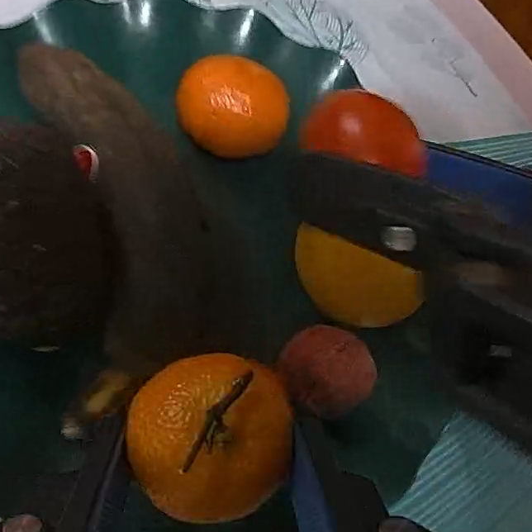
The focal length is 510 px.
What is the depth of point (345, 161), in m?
0.104
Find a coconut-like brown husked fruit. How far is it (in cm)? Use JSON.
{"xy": [3, 234], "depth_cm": 11.9}
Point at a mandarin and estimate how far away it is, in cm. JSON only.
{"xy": [210, 436], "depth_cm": 9.6}
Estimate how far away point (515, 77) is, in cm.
34.7
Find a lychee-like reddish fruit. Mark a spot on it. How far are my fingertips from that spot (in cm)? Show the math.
Where the fingertips would meet: at (201, 438), depth ≈ 13.1 cm
Lychee-like reddish fruit: at (327, 370), depth ≈ 15.5 cm
Ahead = object depth − fingertip depth = 15.5 − 13.1 = 2.4 cm
Right of the fingertips ≈ 3.9 cm
Down from the fingertips ≈ -1.5 cm
Total distance = √(ahead² + right² + down²) = √(2.4² + 3.9² + (-1.5)²) = 4.8 cm
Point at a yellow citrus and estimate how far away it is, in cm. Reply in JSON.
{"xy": [358, 283], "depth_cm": 16.3}
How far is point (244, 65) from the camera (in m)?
0.185
